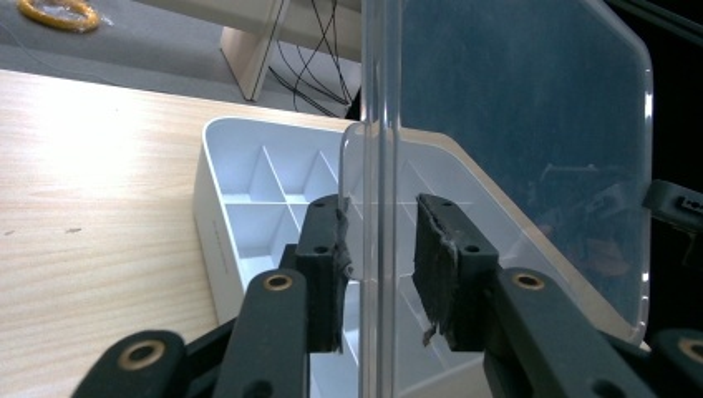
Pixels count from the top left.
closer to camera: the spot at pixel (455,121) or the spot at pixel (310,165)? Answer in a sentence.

I'd say the spot at pixel (455,121).

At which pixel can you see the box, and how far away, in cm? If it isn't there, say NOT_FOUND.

(239,169), 33.5 cm

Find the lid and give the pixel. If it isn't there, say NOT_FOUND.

(514,125)

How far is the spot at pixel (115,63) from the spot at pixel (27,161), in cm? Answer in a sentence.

My estimate is 149.6 cm.

